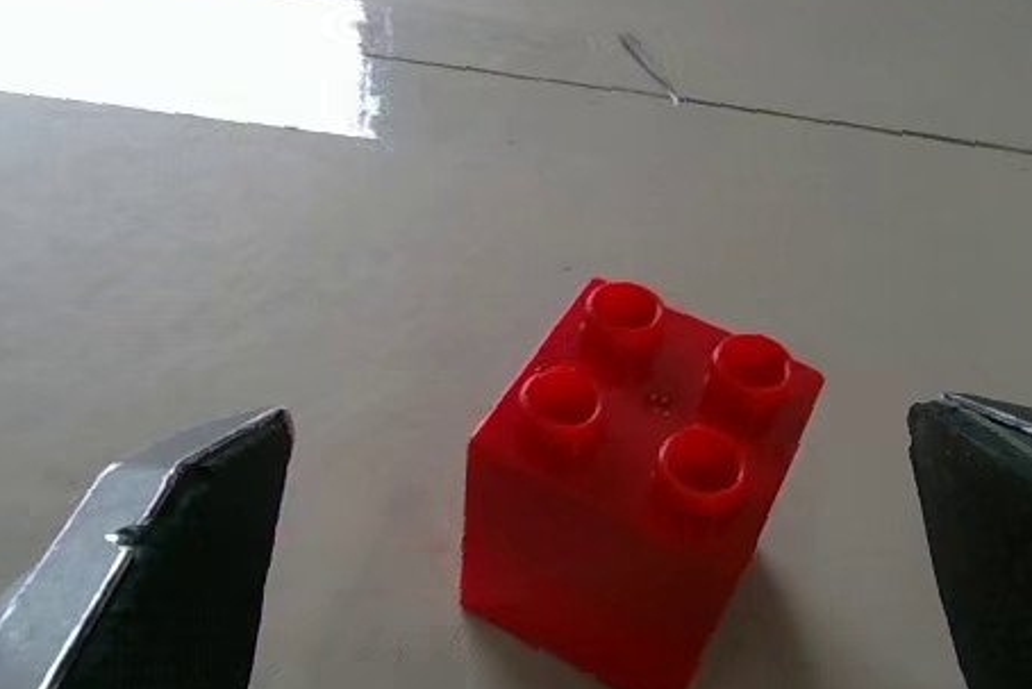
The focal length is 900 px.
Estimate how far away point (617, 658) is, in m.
0.115
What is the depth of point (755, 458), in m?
0.105
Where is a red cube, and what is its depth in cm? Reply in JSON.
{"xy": [642, 458], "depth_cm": 10.4}
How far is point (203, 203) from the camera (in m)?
0.170
